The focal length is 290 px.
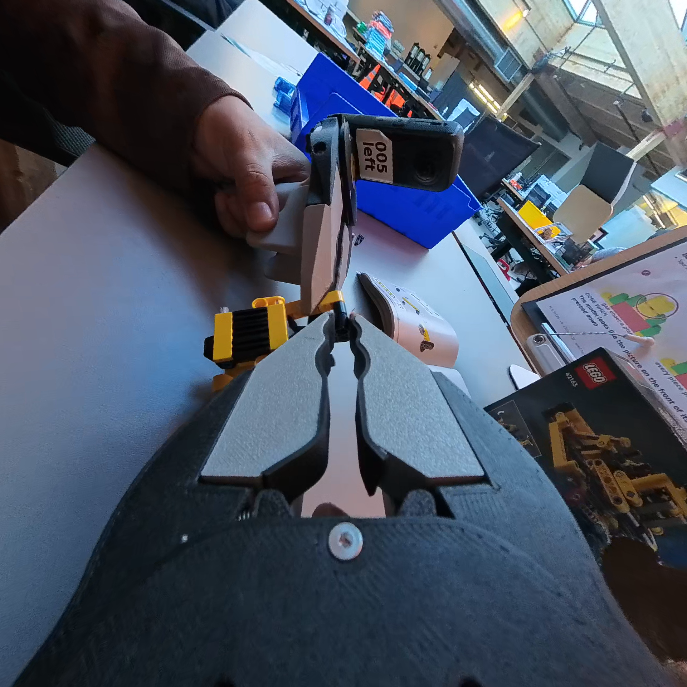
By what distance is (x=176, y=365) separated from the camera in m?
0.161

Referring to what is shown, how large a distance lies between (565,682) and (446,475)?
0.104ft

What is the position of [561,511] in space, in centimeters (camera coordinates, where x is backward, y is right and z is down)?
(-5.8, 4.4, 3.4)

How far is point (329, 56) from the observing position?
8.049ft

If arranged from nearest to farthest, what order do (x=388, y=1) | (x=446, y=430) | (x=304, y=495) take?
(x=446, y=430) < (x=304, y=495) < (x=388, y=1)

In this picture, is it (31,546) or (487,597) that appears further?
(31,546)

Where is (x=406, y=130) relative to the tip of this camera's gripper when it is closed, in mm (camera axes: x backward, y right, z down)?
(-56, 46, -141)

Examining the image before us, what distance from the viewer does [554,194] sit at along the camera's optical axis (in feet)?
14.047

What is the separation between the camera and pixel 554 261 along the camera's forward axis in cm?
165.8

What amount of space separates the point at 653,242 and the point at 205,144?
0.455 m

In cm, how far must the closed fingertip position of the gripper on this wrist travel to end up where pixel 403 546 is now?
11.5

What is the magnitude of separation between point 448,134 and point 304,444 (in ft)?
0.749

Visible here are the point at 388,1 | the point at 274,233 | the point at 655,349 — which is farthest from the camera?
the point at 388,1

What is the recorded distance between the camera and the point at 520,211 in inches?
85.78

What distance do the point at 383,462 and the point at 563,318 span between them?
0.359 metres

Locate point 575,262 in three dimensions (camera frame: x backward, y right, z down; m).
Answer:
(-1.773, 1.428, -0.501)

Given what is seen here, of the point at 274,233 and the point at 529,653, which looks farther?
the point at 274,233

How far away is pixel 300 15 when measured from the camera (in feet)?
7.240

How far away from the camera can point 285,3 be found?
2.204 meters

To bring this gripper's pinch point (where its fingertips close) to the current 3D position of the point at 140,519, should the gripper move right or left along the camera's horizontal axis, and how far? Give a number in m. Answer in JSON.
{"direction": "left", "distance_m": 0.039}

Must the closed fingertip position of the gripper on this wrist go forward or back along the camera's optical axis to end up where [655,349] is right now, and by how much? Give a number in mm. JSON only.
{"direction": "forward", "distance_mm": 127}

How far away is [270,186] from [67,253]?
0.121 m

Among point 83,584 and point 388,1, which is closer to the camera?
point 83,584

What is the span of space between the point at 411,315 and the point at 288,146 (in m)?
0.179

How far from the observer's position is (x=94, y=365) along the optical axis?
14.0 cm

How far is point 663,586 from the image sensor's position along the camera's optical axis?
0.170 meters

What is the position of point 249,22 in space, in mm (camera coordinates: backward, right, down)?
(-830, -269, -923)
